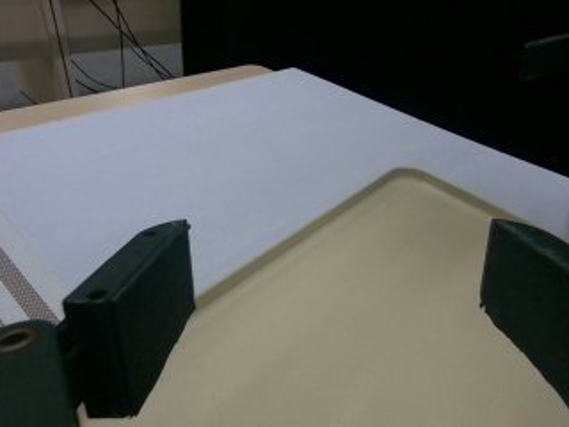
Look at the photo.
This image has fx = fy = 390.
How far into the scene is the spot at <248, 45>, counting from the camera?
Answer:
119.3 cm
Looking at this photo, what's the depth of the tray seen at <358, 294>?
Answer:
28.3 cm
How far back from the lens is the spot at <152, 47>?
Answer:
150.2 cm
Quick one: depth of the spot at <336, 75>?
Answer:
101.1 cm
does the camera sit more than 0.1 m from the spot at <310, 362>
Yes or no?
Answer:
yes
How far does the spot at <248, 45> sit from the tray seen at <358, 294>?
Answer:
109.2 cm
